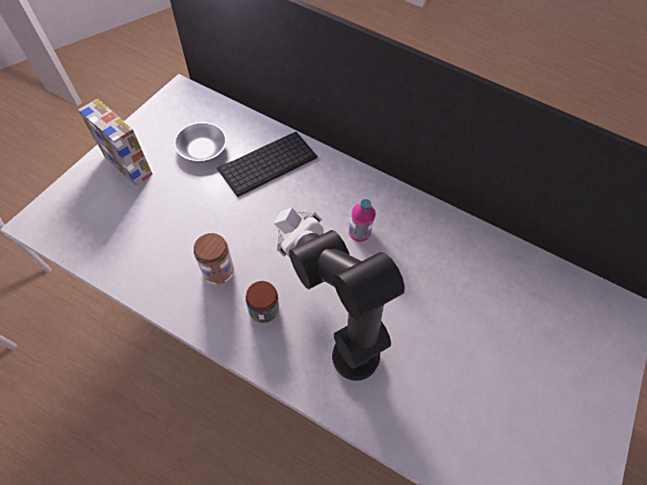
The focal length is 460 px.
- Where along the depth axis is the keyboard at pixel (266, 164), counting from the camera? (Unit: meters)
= 1.49
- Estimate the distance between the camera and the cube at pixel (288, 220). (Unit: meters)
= 1.19
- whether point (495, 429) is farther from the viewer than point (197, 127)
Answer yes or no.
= no
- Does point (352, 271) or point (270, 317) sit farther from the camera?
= point (270, 317)
